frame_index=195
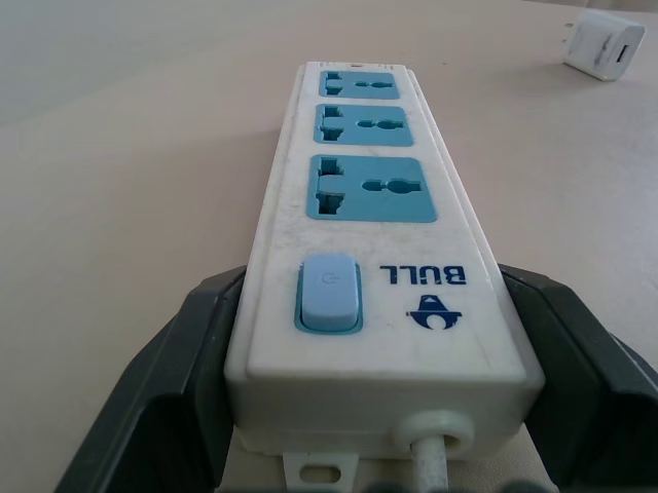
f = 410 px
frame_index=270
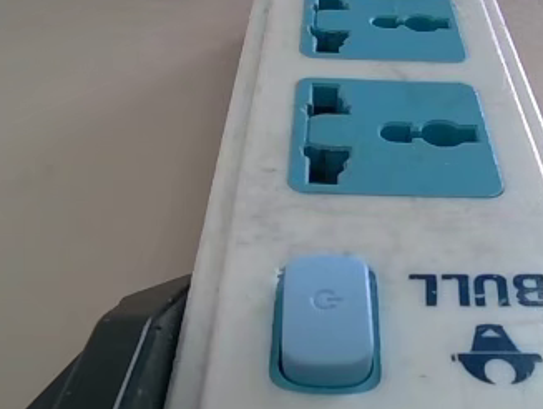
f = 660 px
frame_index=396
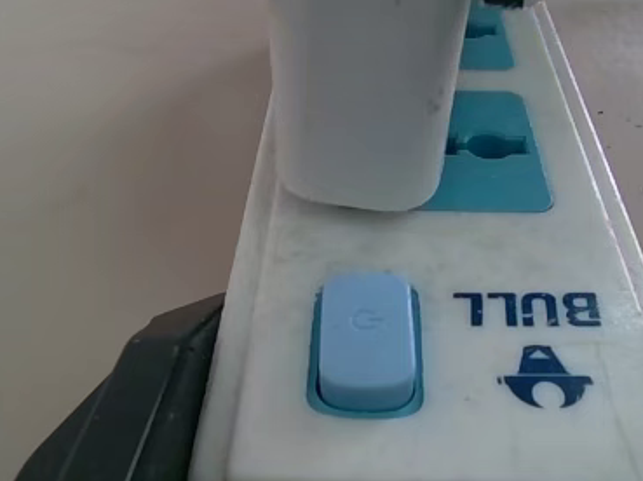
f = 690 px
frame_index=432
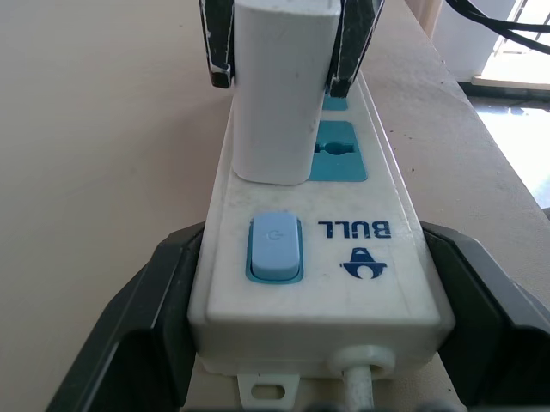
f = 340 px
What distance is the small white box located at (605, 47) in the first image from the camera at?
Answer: Approx. 10.7 inches
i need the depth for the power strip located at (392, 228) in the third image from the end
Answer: Approx. 3.6 inches
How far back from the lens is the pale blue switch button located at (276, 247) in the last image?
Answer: Approx. 3.2 inches
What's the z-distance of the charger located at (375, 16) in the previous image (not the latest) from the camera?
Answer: Approx. 3.2 inches
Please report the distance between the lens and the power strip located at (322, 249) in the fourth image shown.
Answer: Approx. 3.3 inches
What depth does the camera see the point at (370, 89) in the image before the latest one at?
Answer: Approx. 3.5 inches
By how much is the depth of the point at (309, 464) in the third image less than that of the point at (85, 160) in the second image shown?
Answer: 3.3 inches
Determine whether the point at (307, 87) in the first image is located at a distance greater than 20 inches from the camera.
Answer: No
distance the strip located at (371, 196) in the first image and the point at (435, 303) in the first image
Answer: Approx. 1.5 inches
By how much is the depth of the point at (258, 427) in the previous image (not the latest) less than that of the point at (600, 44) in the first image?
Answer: 7.8 inches
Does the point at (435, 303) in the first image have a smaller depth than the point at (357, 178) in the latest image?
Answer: Yes
